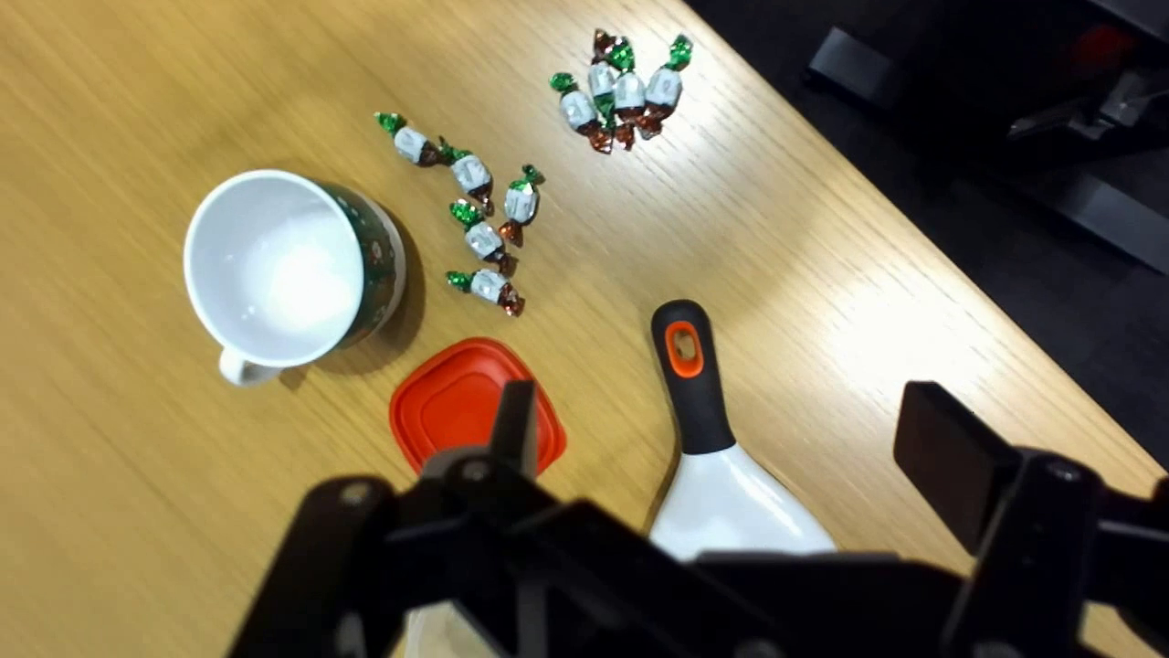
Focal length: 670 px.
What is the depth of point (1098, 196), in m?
1.014
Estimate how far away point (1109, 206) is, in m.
1.012
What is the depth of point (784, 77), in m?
1.148
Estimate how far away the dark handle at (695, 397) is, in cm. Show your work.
Actual size ≈ 10.6 cm
Endpoints: (675, 301), (707, 452)
Size in pixels = √((707 - 675)² + (452 - 301)²) = 154 px
Distance from the camera = focal length × actual size / size in pixels = 670 × 10.6 / 154 = 46.1 cm
